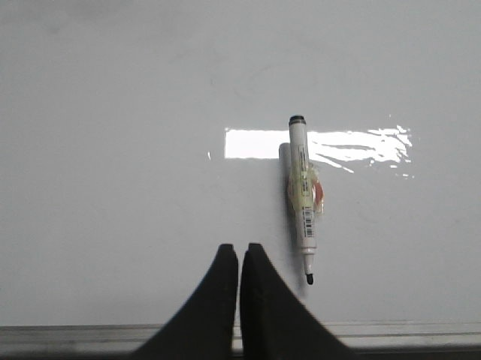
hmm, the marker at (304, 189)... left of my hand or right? right
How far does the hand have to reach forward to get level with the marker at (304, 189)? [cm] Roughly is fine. 18 centimetres
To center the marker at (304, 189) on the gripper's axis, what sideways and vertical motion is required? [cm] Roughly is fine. right by 6 centimetres / down by 5 centimetres
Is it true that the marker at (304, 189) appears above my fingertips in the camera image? yes
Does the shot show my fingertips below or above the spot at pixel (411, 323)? above
